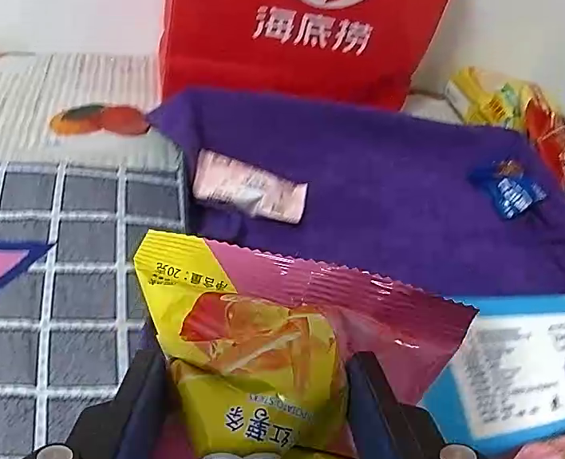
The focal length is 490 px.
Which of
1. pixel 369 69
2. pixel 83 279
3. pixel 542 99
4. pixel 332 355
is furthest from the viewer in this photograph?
pixel 542 99

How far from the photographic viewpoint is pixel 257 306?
12.2 centimetres

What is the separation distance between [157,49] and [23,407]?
374 millimetres

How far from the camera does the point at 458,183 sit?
0.422 meters

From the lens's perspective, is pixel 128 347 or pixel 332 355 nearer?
pixel 332 355

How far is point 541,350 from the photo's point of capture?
232 mm

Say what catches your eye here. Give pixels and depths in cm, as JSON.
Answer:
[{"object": "light blue box", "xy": [527, 375], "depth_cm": 21.8}, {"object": "small pale pink packet", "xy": [251, 187], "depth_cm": 31.7}, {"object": "yellow-and-pink snack bag", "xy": [263, 387], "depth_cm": 10.7}, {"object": "small blue wrapper", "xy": [511, 191], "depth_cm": 40.2}, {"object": "purple cloth", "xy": [391, 187], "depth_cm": 39.0}]

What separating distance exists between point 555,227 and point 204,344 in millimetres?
374

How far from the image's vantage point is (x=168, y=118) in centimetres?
33.4

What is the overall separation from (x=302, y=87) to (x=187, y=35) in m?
0.109

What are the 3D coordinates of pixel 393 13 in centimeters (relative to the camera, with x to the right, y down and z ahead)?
(9.2, -17.5, 36.5)

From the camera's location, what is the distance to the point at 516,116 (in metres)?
0.471

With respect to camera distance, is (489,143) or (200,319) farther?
(489,143)

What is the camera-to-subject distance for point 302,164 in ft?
1.237

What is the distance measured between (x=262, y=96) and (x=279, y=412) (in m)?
0.307

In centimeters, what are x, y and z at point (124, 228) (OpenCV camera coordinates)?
(-9.8, -0.1, 29.4)

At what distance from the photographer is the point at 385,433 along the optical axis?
85 mm

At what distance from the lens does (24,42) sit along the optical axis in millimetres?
414
